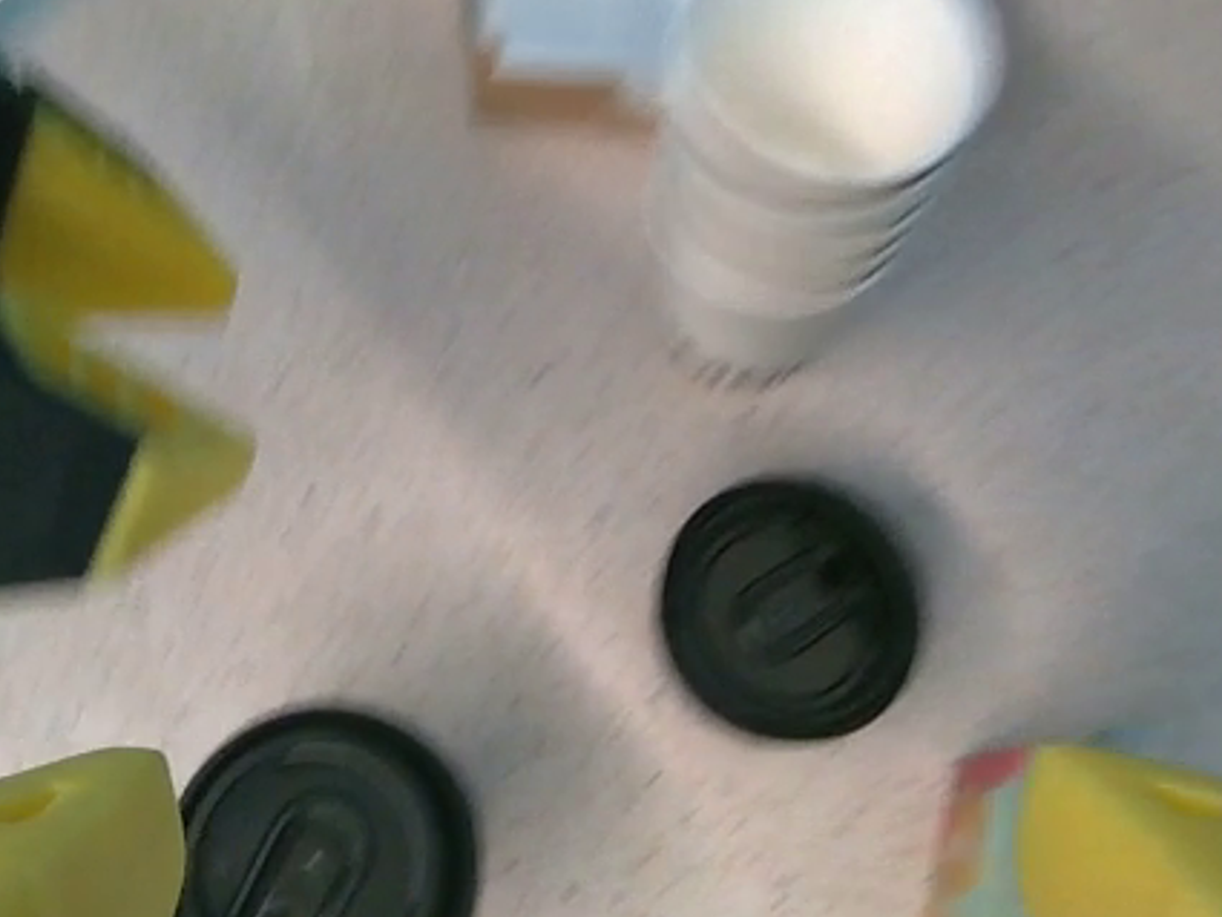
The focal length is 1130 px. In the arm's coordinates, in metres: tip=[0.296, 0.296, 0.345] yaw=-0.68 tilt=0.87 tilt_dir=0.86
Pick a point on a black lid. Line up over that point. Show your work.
Black lid: pixel (789, 587)
Spot straight below the gripper: (556, 862)
Error right in the picture ≈ 0.080 m
Error up in the picture ≈ 0.088 m
Picture right, in the arm's axes = (cos(yaw), sin(yaw)) = (cos(-0.68), sin(-0.68)) = (0.778, -0.629)
Picture up, in the arm's axes = (-sin(yaw), cos(yaw)) = (0.629, 0.778)
Move = error right * picture right + error up * picture up = 0.080 * (0.778, -0.629) + 0.088 * (0.629, 0.778) = (0.118, 0.018) m
Target = tip + move = (0.296, 0.296) + (0.118, 0.018) = (0.414, 0.314) m
Length of the move = sqrt(0.118^2 + 0.018^2) = 0.119 m
Lined up to begin with (within 0.02 m)? 0.119 >= 0.02, so no
